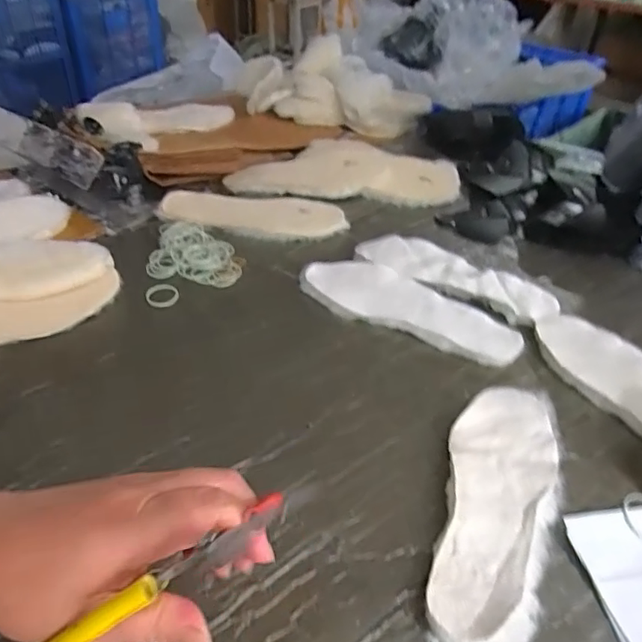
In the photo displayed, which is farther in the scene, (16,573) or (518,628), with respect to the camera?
(518,628)

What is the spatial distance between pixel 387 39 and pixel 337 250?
72.1 cm

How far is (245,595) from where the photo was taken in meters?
0.422

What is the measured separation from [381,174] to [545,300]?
1.159 ft

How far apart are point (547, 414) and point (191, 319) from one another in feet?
1.330

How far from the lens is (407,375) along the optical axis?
2.065 feet

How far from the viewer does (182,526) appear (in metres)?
0.232

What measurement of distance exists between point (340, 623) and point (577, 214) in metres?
0.673

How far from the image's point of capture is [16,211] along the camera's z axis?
0.779m

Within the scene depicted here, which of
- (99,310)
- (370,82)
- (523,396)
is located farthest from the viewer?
(370,82)

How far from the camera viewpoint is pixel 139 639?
0.746 feet

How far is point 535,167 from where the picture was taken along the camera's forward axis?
1052 millimetres

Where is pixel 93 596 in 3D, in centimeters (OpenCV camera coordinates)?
(-9.4, 11.3, 22.0)

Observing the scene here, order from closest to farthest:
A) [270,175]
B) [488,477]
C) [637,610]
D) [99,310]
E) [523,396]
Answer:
1. [637,610]
2. [488,477]
3. [523,396]
4. [99,310]
5. [270,175]

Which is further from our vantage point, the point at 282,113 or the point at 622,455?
the point at 282,113

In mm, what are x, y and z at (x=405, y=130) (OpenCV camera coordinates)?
(172, -400, 1233)

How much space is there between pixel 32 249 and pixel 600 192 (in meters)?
0.824

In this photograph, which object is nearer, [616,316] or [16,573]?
[16,573]

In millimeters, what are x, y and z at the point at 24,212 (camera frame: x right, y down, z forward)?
(-429, -156, 782)

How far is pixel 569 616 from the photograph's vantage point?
0.431m

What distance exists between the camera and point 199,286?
2.437ft

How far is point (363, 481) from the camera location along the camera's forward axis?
51.8cm

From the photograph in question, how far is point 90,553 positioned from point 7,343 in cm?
47.7
